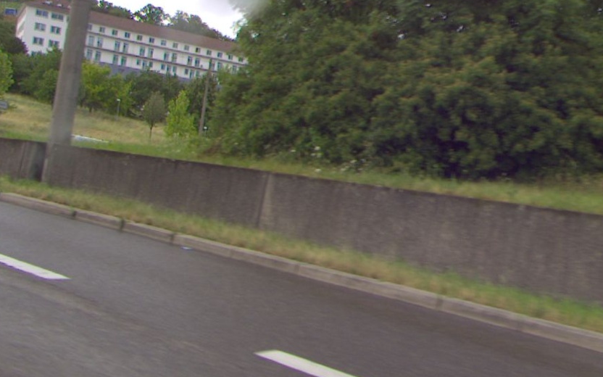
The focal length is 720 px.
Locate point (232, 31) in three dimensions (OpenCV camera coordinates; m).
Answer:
(-1.58, -3.59, 17.54)

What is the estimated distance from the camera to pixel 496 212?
31.3ft

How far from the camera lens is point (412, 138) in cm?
1279

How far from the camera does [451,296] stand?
8506 millimetres

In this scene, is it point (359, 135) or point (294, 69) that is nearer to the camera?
point (359, 135)

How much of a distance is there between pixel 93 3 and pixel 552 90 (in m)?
11.0

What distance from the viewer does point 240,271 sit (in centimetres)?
1004

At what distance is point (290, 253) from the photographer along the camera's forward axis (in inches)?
416

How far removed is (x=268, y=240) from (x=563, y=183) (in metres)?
5.24

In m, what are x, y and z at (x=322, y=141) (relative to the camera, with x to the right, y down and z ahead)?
(0.43, -0.88, 13.88)

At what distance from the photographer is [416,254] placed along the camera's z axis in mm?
10338

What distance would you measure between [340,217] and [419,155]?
90.1 inches

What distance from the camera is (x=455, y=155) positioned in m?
12.6

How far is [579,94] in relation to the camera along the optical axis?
12.3m

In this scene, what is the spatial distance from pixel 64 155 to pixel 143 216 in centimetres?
445

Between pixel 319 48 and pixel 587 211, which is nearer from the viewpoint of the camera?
pixel 587 211

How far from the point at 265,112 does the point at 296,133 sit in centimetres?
154

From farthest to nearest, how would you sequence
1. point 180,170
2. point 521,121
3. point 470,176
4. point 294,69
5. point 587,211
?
point 294,69
point 180,170
point 470,176
point 521,121
point 587,211

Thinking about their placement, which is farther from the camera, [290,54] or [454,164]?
[290,54]

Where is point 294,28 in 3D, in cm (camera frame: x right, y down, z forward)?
(-12, -329, 1559)

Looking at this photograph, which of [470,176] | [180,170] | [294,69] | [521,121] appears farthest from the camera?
[294,69]

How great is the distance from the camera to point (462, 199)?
10.0 meters

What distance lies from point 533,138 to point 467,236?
12.0ft
